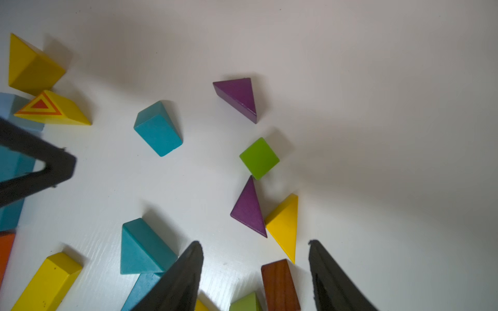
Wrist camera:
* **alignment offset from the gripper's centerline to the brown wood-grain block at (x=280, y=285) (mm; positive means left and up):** (-27, -99)
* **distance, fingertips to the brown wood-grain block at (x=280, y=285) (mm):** 109
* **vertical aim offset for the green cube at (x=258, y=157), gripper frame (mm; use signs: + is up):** 4
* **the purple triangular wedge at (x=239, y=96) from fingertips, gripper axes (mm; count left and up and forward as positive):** (15, 56, 125)
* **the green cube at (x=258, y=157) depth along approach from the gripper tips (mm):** 96
